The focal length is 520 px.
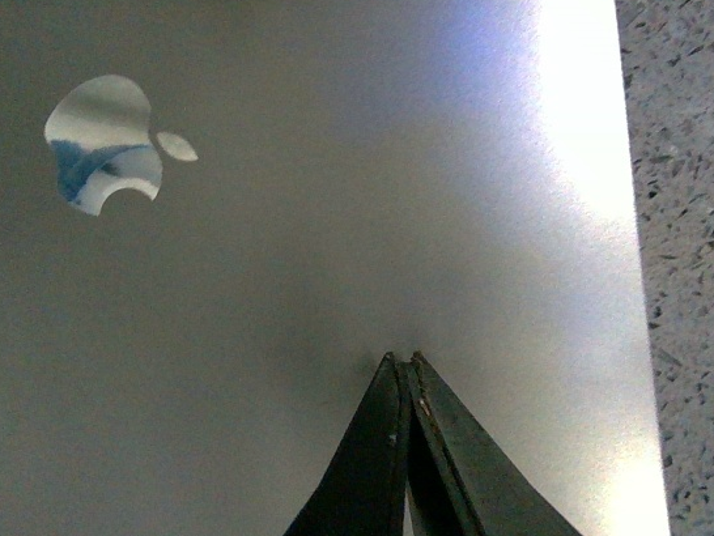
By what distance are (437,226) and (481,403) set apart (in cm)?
3.7

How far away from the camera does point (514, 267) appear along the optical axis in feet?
0.321

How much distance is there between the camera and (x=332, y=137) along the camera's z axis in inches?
3.76

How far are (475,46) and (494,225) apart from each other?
3.1cm

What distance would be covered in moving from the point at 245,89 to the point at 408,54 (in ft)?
0.099

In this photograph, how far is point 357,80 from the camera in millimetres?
92

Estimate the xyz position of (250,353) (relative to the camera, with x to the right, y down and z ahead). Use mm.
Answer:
(-22, 18, 110)

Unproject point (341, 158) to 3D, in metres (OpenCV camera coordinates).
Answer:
(-0.003, -0.020, 0.096)

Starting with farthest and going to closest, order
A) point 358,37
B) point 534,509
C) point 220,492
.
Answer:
point 220,492 → point 358,37 → point 534,509

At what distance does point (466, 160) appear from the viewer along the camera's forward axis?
3.68 inches

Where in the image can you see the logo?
(107, 145)

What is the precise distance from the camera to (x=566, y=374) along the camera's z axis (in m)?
0.102

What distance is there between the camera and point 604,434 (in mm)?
104

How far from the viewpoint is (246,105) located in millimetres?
96

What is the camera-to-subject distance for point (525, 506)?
0.211ft

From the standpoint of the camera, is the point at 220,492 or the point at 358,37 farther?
the point at 220,492

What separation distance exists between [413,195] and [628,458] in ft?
0.224

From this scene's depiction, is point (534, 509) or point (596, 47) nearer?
point (534, 509)
